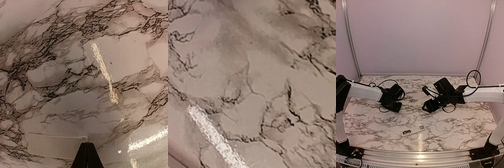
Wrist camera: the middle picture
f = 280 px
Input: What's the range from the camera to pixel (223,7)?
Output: Roughly 24.5 centimeters.
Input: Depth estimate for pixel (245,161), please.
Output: Roughly 21.4 centimeters.
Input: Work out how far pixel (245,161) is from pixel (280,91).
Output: Roughly 6.1 centimeters.
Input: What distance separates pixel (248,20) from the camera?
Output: Roughly 23.1 centimeters.
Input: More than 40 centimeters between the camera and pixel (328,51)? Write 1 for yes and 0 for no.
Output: 0
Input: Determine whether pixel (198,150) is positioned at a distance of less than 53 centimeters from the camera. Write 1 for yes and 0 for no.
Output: 1
